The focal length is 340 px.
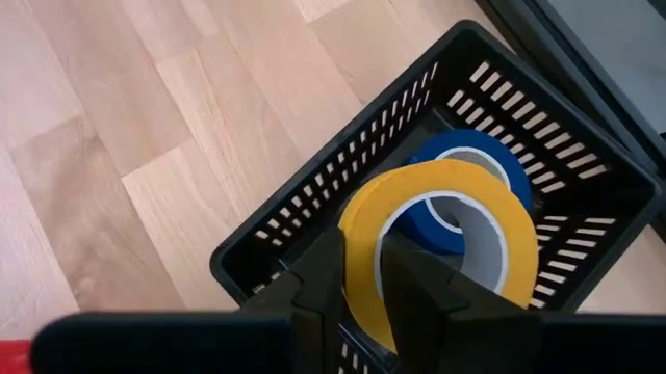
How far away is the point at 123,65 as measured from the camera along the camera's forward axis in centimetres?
20.0

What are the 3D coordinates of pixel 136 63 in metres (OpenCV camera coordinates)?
(-0.116, -0.073, 0.200)

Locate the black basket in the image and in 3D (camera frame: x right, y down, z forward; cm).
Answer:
(311, 224), at (-1.0, 2.1, 17.9)

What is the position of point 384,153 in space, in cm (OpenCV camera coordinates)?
(2.8, -1.7, 18.0)

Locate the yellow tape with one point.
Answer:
(437,244)

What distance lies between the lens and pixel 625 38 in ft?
0.66

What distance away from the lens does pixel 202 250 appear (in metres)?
0.18

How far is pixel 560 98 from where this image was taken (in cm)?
14.2

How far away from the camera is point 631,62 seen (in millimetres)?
195

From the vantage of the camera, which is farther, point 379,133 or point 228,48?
point 228,48

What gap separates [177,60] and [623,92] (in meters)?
0.26

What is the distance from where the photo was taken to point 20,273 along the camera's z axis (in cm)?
17.7

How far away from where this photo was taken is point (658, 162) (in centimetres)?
17.6

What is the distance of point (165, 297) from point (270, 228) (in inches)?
3.13

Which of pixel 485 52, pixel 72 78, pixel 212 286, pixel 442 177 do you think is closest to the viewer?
pixel 442 177

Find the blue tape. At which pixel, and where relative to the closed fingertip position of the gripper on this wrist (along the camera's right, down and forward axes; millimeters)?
(470,139), offset (54, -40, 47)

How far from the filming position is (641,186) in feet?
0.44

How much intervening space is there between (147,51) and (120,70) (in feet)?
0.06

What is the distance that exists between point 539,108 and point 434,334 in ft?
0.41

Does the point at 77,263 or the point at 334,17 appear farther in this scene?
the point at 334,17
